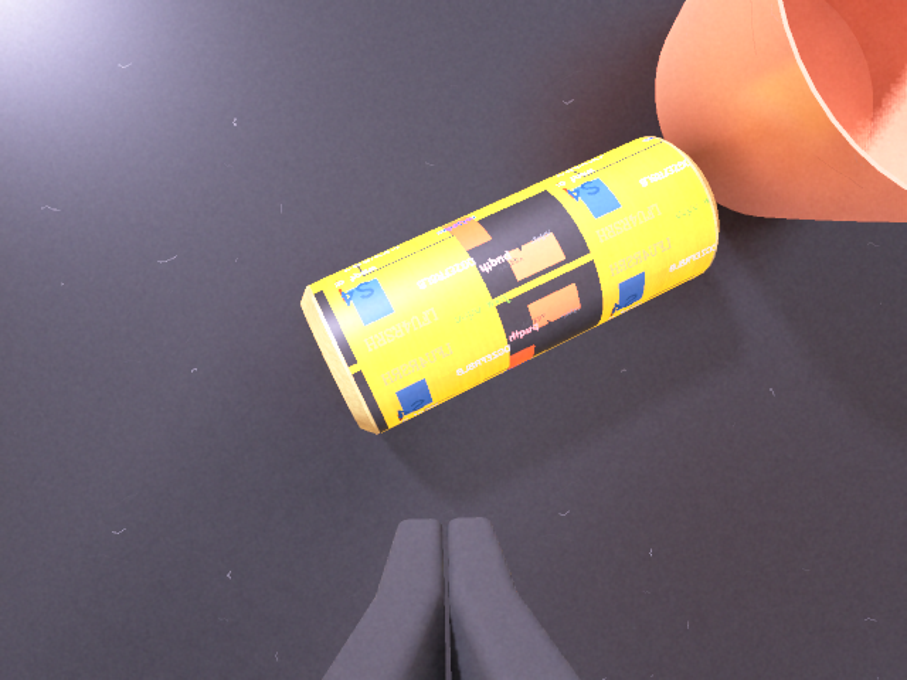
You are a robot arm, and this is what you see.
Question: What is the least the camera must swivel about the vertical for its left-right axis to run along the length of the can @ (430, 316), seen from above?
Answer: 25 deg

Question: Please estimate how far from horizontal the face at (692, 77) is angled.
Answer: 78 deg

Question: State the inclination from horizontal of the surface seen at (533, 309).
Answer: 22 deg

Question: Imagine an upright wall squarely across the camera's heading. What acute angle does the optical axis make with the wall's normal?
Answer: 80 deg

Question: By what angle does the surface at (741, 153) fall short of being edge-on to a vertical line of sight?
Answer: 12 deg

